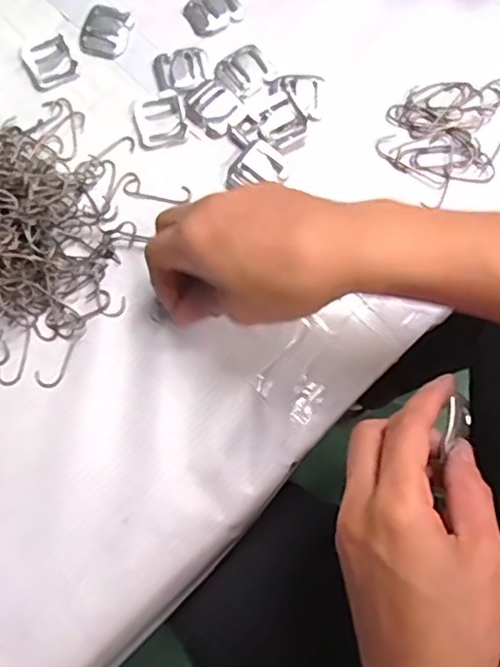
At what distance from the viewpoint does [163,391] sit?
13.74 inches

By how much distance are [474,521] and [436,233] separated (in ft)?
0.387

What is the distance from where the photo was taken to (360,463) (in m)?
0.268

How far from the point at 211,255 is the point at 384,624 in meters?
0.167

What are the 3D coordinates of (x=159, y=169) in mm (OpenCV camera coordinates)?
(-56, -102, 384)

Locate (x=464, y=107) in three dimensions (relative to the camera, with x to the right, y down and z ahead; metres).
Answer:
(0.136, -0.144, 0.396)

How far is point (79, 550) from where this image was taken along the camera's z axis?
321 millimetres

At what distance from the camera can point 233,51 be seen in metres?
0.404

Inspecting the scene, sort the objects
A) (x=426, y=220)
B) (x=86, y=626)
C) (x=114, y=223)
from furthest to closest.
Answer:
(x=114, y=223) → (x=86, y=626) → (x=426, y=220)

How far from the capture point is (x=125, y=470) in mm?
336

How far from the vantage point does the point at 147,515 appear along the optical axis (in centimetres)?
32.9

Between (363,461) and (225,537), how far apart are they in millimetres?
104

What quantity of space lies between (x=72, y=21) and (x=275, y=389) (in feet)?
0.920

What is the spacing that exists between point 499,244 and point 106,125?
257 millimetres

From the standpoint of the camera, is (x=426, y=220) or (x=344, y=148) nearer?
(x=426, y=220)

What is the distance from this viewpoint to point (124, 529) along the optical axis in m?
0.326

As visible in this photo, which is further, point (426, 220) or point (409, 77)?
point (409, 77)

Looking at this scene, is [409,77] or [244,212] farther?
[409,77]

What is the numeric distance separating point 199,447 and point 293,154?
187 millimetres

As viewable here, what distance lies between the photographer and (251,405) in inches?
13.69

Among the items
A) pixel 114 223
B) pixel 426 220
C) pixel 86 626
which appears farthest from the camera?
pixel 114 223

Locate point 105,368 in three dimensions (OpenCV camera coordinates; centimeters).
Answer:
(-8.2, 2.0, 35.2)

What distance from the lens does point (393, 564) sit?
231mm
